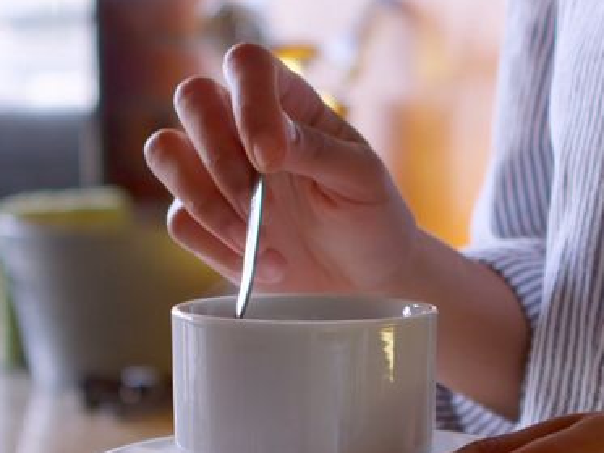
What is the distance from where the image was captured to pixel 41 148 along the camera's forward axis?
2993 millimetres

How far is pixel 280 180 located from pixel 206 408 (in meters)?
0.16

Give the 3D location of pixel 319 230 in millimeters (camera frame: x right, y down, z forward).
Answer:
(8, 2, 814)

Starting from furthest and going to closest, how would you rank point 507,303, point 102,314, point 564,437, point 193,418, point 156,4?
point 156,4
point 102,314
point 507,303
point 193,418
point 564,437

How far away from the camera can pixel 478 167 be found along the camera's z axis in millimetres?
2017

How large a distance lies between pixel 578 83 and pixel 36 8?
2.24 m

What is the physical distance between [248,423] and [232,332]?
3 centimetres

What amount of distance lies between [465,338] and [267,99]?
20 cm

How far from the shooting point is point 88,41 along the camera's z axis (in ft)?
9.32

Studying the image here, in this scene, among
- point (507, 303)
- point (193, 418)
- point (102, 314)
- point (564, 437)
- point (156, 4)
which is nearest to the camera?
point (564, 437)

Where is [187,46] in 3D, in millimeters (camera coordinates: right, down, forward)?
(-156, -246, 2676)

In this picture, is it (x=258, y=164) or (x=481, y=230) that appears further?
(x=481, y=230)

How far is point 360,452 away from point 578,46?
0.87ft

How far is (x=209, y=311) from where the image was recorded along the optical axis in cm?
70

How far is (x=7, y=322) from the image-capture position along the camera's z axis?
7.50ft

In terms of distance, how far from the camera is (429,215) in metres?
2.10

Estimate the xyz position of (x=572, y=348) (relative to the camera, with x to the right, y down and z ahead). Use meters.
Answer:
(0.11, 0.05, 0.82)

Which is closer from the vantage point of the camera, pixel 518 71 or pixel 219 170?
pixel 219 170

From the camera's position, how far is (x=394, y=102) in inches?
84.7

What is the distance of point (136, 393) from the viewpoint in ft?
6.51

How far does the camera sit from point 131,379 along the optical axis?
2044 mm

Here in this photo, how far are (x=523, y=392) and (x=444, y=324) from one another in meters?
0.05
